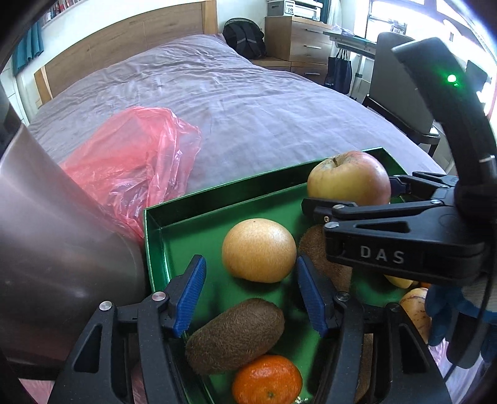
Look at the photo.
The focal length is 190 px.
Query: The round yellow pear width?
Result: 0.048 meters
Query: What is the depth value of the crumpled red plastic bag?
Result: 0.200 meters
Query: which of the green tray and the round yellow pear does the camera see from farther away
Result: the green tray
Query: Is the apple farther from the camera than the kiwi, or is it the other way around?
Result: the apple
